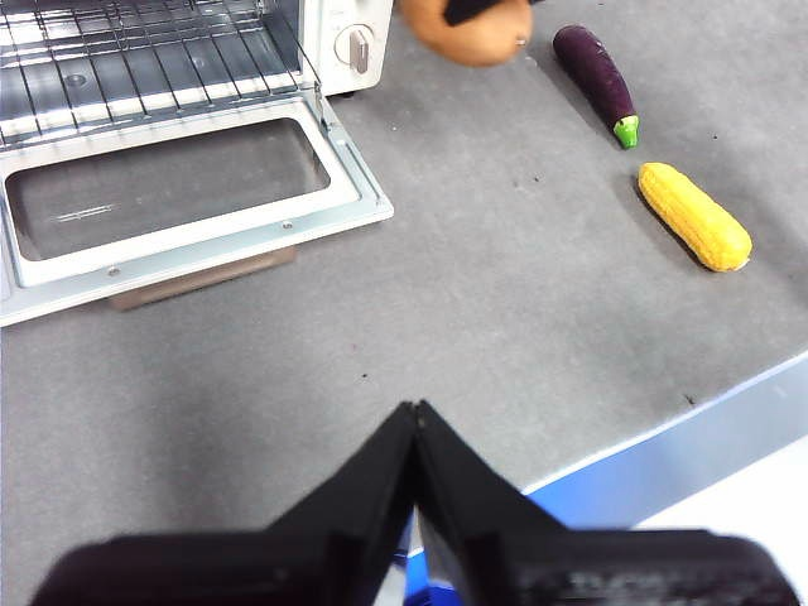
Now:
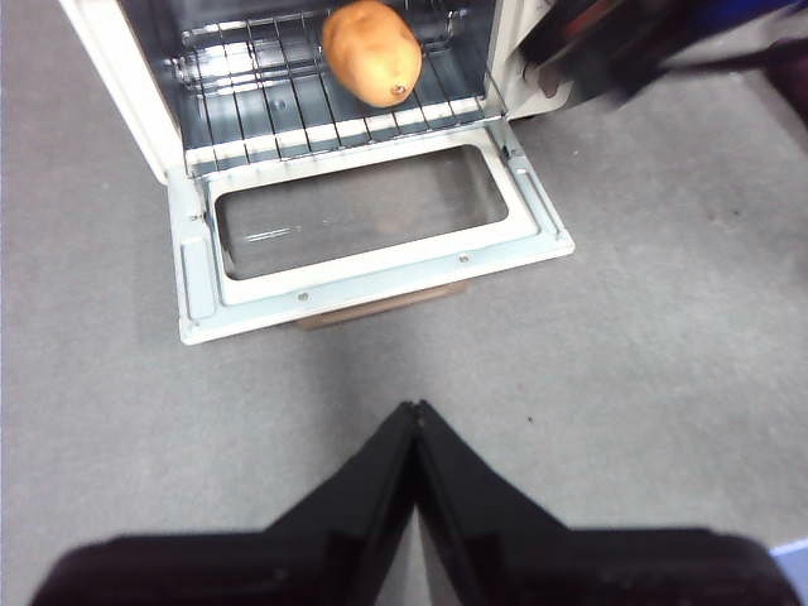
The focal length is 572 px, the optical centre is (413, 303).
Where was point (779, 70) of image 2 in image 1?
[566, 54]
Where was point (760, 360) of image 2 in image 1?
[561, 303]
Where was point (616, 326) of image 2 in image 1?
[439, 283]
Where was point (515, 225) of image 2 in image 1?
[338, 192]
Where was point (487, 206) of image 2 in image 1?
[310, 176]
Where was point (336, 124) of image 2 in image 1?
[141, 97]
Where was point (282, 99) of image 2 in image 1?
[78, 72]
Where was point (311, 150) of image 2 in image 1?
[114, 124]
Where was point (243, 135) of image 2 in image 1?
[33, 110]
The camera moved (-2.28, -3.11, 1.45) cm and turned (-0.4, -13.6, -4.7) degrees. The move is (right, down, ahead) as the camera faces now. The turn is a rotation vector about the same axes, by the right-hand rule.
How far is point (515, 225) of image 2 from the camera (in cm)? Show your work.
Match in image 1: (338, 192)
Lens distortion: small
Without the rotation = (338, 192) rotated by (0.4, 13.6, 4.7) degrees = (484, 188)
Parallax in y = 188 - 225 = -37 px
Pixels from centre = 188 - 303 = -115 px
Depth = (focal length * move down - pixels from centre * move ahead) / parallax = (572 * (-3.11) - (-115) * 1.45) / (-37) = (-1778.92 - (-166.75)) / (-37) = -1612.17 / (-37) = 43.6 cm
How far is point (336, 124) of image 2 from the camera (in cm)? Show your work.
Match in image 1: (141, 97)
Lens distortion: small
Without the rotation = (141, 97) rotated by (0.4, 13.6, 4.7) degrees = (309, 93)
Parallax in y = 93 - 124 = -31 px
Pixels from centre = 93 - 303 = -210 px
Depth = (focal length * move down - pixels from centre * move ahead) / parallax = (572 * (-3.11) - (-210) * 1.45) / (-31) = (-1778.92 - (-304.5)) / (-31) = -1474.42 / (-31) = 47.6 cm
